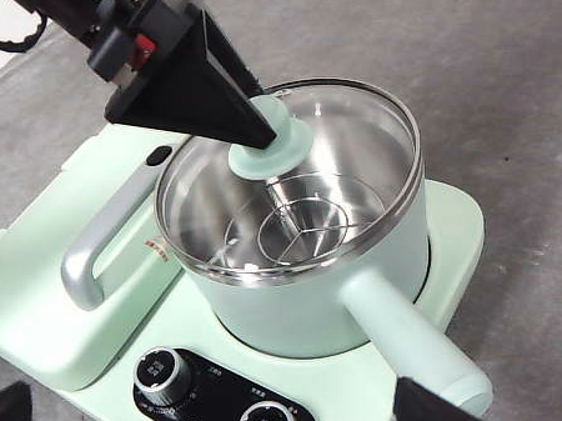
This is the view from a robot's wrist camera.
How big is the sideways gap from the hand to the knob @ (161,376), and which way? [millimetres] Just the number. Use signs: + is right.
-32

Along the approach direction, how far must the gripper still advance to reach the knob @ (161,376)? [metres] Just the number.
0.199

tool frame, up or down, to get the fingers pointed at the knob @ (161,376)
down

